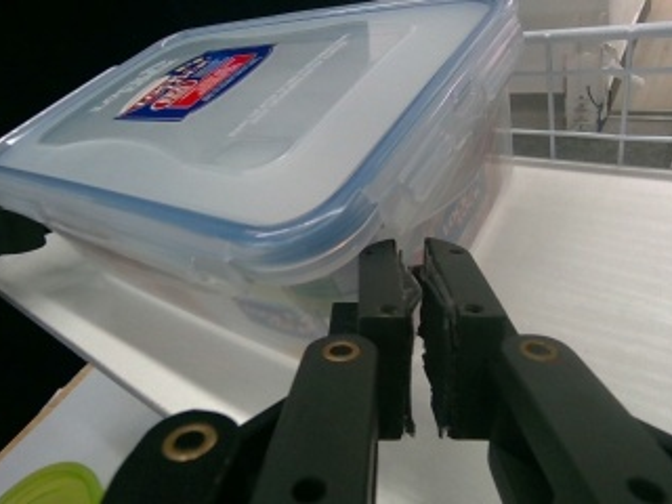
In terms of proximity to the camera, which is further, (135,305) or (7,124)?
(7,124)

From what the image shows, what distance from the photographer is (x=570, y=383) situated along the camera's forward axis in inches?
2.39

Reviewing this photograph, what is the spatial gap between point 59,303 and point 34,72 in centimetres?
101.6

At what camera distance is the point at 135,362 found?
0.184m

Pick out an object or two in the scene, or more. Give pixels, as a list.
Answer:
- box [244,137]

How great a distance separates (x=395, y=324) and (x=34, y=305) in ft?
0.738

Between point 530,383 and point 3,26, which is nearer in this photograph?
point 530,383

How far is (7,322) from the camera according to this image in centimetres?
110.5

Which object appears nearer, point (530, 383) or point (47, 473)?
point (530, 383)

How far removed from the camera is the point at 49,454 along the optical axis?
0.441 metres

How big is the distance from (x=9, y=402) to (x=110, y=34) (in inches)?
35.42

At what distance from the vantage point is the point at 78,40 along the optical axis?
3.479ft

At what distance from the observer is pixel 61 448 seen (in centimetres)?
44.1

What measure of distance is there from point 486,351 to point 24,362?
4.398 feet

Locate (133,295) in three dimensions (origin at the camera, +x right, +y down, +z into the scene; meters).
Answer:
(-0.093, 0.020, 0.218)

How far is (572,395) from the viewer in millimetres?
58

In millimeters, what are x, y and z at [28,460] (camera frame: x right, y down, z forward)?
(-285, 195, 446)

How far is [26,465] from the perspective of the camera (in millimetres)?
444
